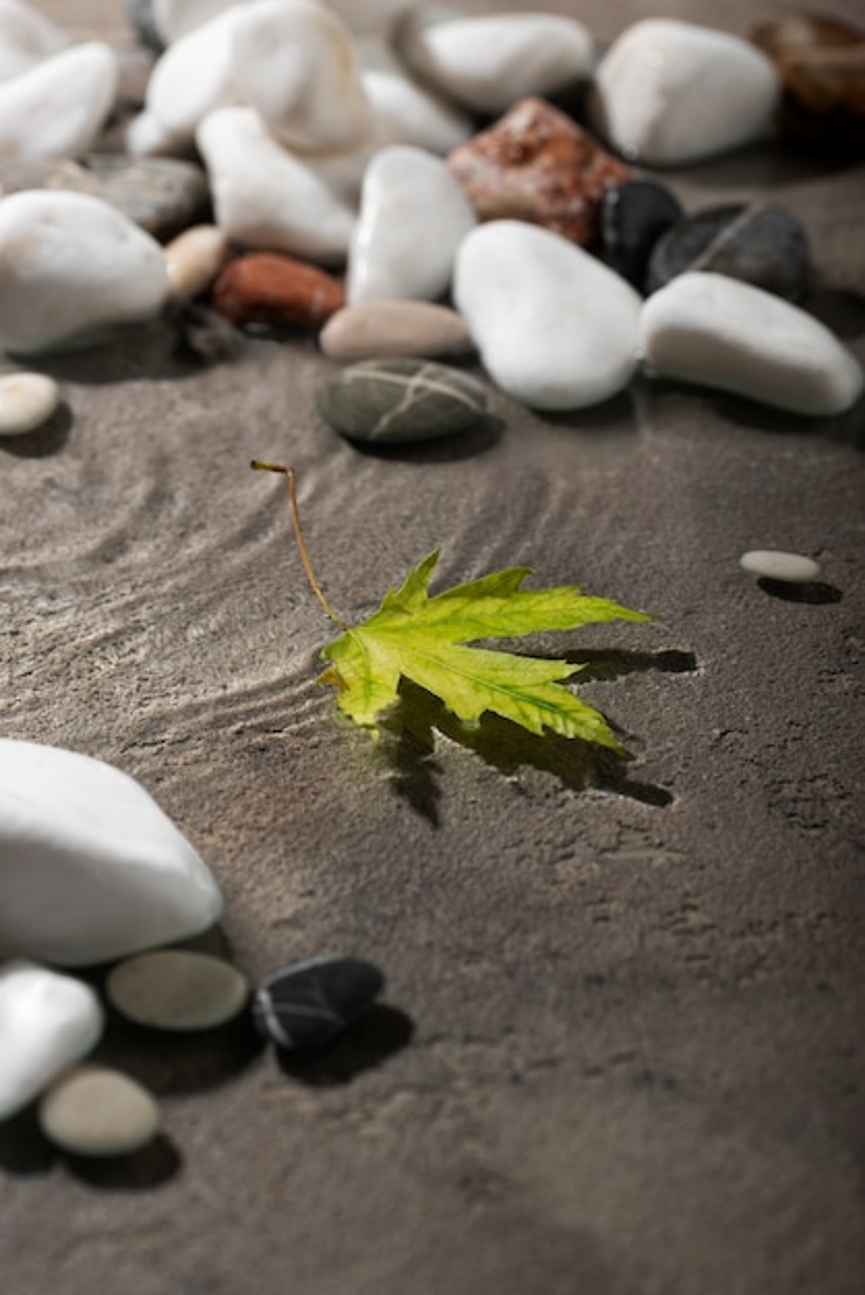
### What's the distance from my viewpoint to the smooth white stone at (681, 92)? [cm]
Around 62.4 cm

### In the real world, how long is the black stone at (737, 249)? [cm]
Around 3.4 cm

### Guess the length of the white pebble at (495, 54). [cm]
Around 4.9 cm

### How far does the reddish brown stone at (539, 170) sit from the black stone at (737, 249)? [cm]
Around 5.7 cm

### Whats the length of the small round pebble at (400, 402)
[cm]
Around 3.5 cm

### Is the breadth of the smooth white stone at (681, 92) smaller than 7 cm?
Yes

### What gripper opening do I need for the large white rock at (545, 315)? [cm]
Around 4.6 cm

